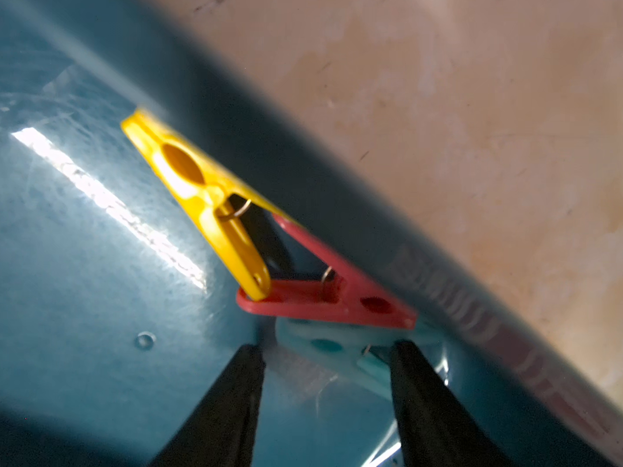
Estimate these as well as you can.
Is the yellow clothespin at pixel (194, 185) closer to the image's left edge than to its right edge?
Yes.
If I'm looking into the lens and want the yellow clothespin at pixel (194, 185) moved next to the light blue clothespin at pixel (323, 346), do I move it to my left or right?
Left.
